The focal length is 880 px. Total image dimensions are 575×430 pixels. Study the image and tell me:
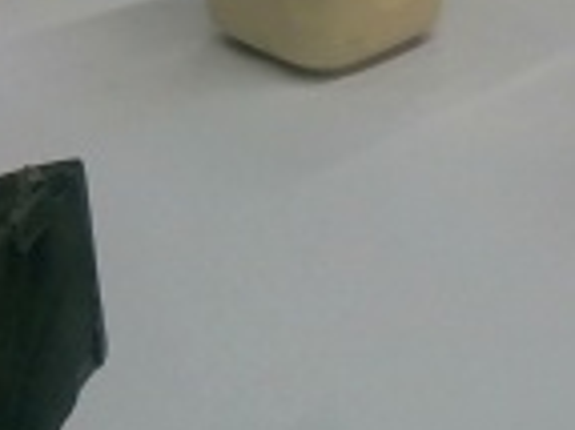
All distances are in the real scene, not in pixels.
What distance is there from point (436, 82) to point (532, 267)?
0.401ft

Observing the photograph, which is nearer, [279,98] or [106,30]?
[279,98]

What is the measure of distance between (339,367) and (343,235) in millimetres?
55

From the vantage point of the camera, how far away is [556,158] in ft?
0.955

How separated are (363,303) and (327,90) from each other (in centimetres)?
12.7

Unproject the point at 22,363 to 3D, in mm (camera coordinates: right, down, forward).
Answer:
(-23, 13, 83)

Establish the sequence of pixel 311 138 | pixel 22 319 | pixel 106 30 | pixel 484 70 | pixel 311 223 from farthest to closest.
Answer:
pixel 106 30 > pixel 484 70 > pixel 311 138 > pixel 311 223 > pixel 22 319

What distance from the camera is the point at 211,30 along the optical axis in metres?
0.397

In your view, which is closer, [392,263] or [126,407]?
[126,407]

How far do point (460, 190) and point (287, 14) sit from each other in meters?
0.107

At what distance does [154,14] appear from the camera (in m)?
0.415

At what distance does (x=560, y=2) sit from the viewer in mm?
409

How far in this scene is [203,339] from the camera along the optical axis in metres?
0.231

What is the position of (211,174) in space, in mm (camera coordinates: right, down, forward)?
(-24, -14, 297)

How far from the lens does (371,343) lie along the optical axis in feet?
0.734

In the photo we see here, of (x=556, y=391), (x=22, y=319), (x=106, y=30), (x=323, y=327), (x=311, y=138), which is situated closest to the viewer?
(x=22, y=319)

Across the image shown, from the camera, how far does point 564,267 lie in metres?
0.242

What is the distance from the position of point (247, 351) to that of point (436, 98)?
0.147m

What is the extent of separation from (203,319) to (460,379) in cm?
6.9

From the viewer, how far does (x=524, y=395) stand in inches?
8.05

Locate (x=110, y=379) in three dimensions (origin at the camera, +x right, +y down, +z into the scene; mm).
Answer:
(-41, 39, 221)

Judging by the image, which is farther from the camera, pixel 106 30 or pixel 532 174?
pixel 106 30

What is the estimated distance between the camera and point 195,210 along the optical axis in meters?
0.279
